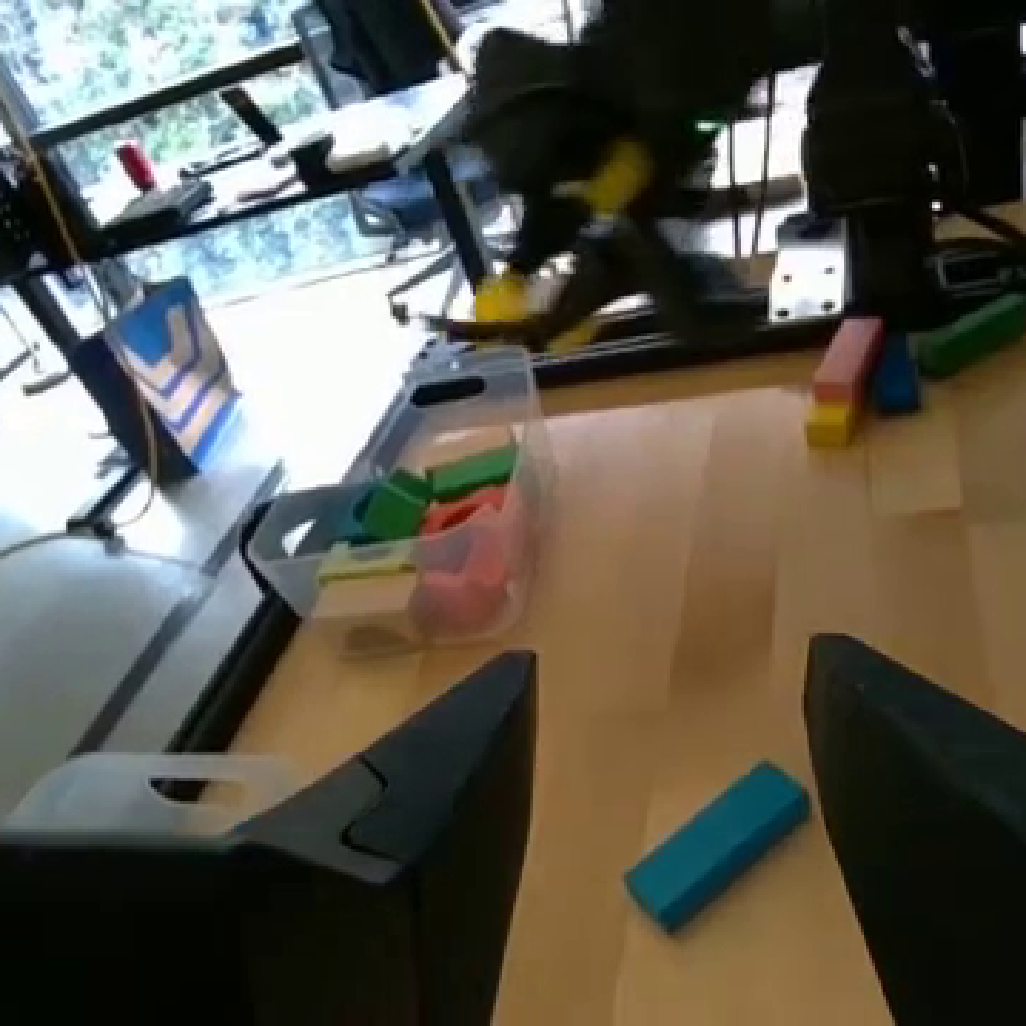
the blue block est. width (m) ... 0.028
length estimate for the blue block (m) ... 0.078
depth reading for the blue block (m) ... 0.352
